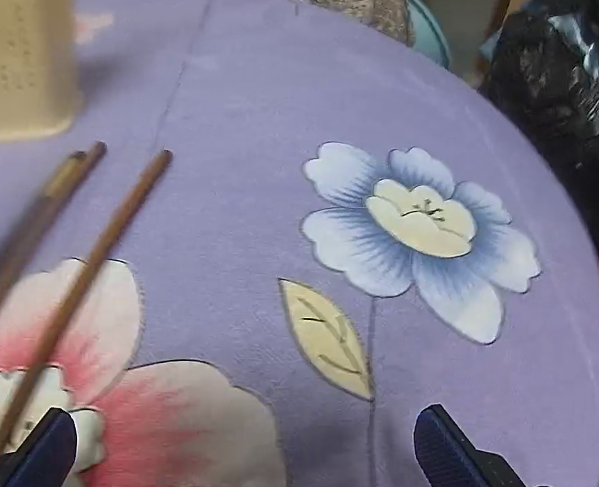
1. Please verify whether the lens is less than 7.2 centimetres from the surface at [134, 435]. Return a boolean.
false
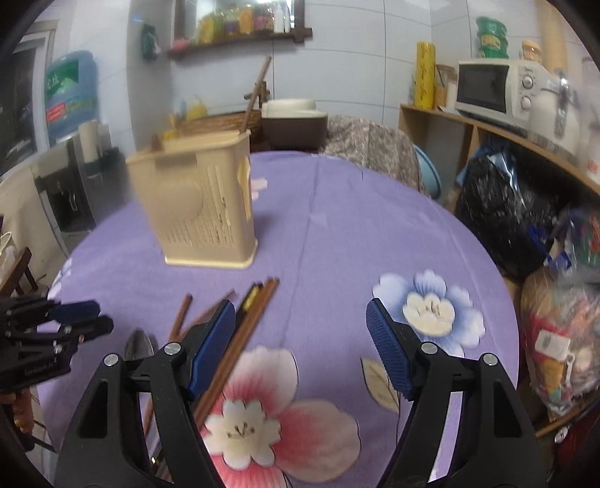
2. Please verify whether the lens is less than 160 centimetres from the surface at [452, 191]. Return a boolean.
true
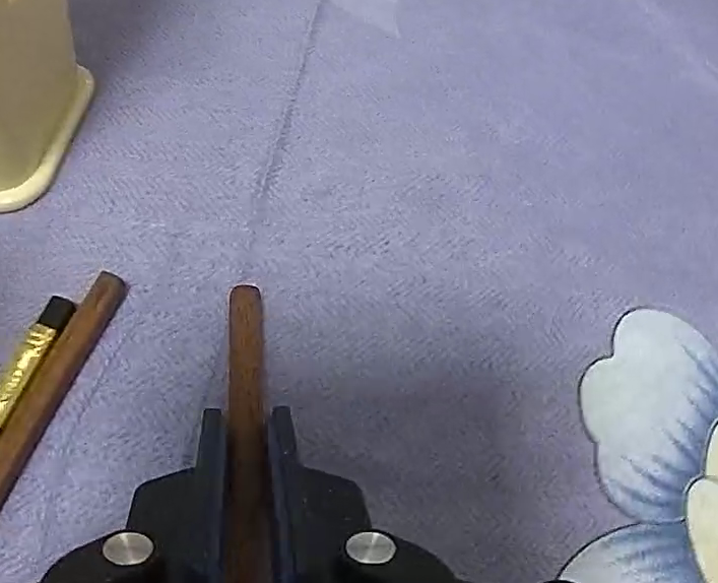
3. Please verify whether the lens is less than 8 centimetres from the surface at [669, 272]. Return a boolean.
false
